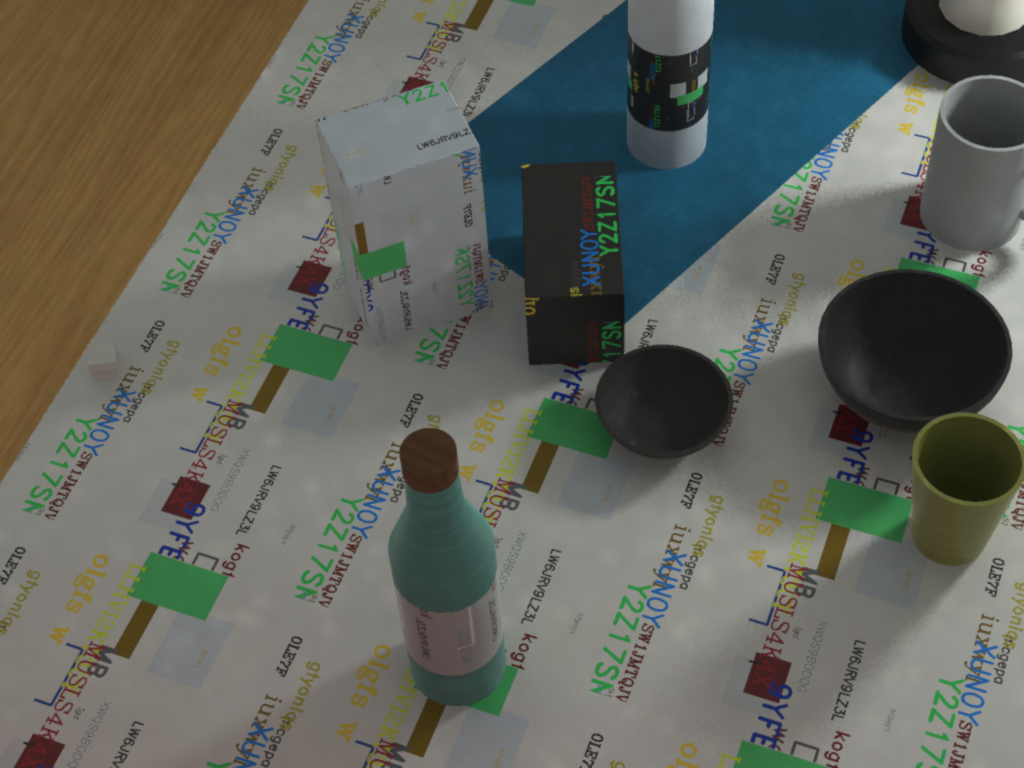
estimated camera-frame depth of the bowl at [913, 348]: 4.2 ft
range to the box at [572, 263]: 4.0 ft
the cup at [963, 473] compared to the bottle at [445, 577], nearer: The bottle
